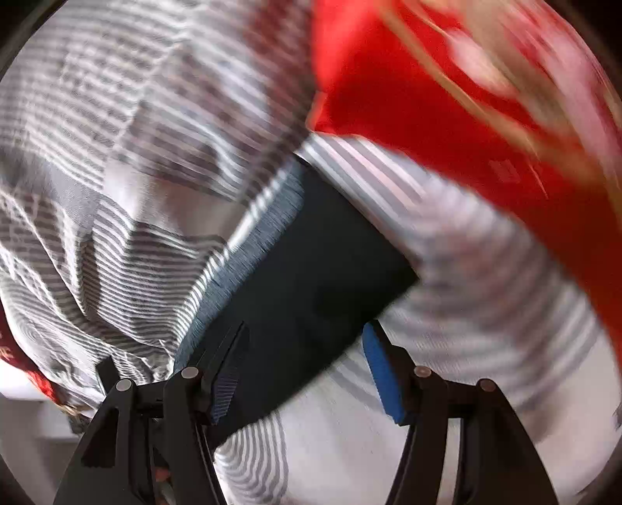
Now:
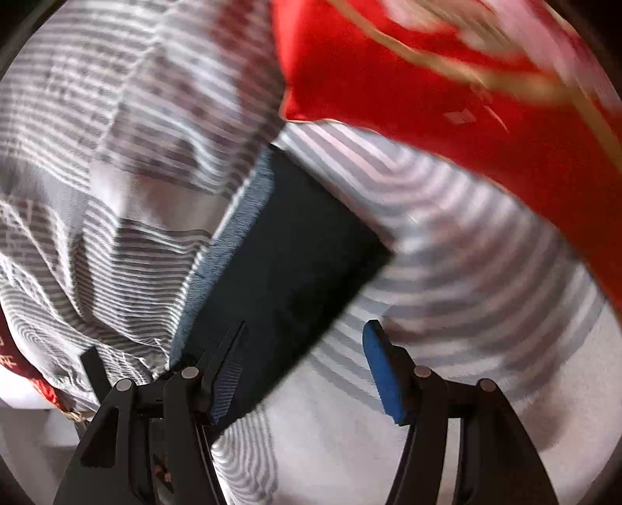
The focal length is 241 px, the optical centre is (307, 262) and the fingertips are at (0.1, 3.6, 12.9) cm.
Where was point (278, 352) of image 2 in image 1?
[301, 364]
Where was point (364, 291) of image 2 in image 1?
[389, 310]
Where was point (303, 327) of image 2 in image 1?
[326, 341]
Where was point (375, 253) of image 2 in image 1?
[403, 277]
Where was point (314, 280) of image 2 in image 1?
[339, 295]
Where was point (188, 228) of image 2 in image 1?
[204, 233]
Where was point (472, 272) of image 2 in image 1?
[490, 300]
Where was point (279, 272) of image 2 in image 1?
[304, 287]
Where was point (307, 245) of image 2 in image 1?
[335, 263]
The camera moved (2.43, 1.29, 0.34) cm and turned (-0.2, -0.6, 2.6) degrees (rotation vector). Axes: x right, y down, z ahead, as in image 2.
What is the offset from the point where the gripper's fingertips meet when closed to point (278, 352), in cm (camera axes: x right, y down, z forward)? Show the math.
In image 1: (301, 364)
Lens distortion: small
Corrected for the turn = (301, 364) rotated by (0.2, 0.6, -2.6) degrees = (308, 363)
Shift in x = 308 - 278 = 30 px
Pixels from centre = 308 - 307 = 1 px
Depth = (focal length · move right - pixels from centre · move ahead) / shift = (241 · 2.43 - 1 · 0.34) / 30 = (585.63 - 0.34) / 30 = 585.29 / 30 = 19.5 cm
Right of the camera ≈ -2.4 cm
Down from the camera ≈ 7.7 cm
Offset = (right, down, depth) - fingertips = (-2.4, 7.7, 19.5) - (0.1, 3.6, 12.9) = (-2.5, 4.1, 6.6) cm
Between the fingers? no
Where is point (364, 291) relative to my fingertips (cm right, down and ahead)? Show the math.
In image 1: (389, 310)
Lens distortion: too large to triangulate
Depth ≈ 15.8 cm
Right of the camera ≈ 3.9 cm
Down from the camera ≈ 1.9 cm
Offset = (right, down, depth) - fingertips = (3.9, 1.9, 15.8) - (0.1, 3.6, 12.9) = (3.8, -1.7, 2.9) cm
Between the fingers? no
